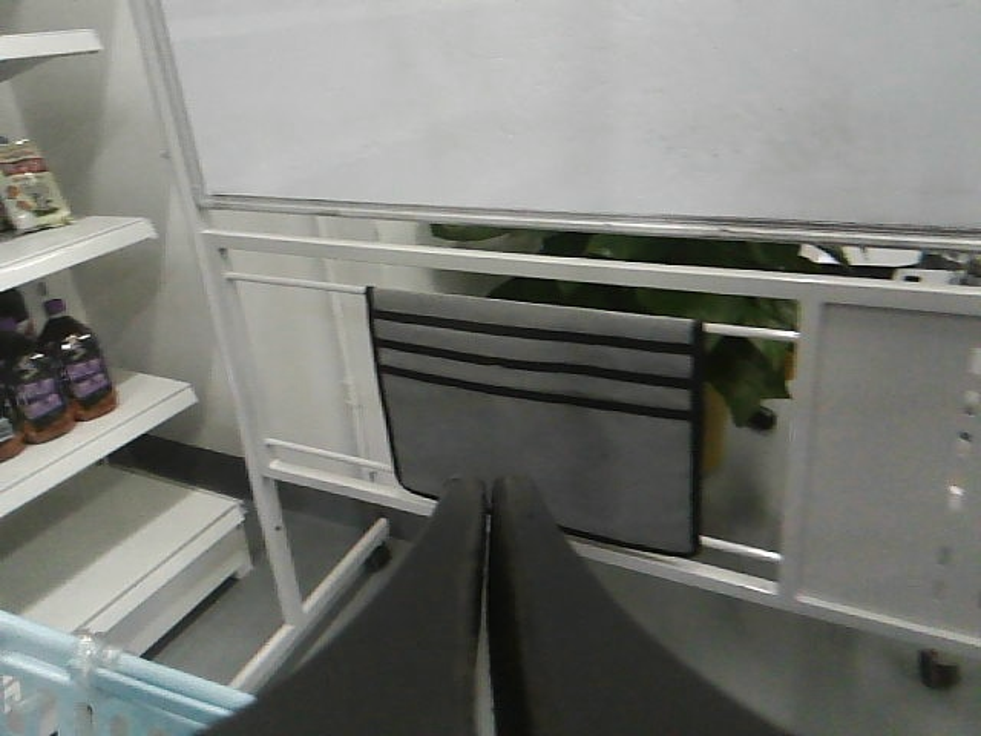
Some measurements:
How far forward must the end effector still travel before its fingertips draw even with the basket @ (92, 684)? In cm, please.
About 13.5cm

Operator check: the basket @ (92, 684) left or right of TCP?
Left

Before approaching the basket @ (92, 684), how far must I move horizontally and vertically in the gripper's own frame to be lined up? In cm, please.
Left 15.5cm, down 16.4cm

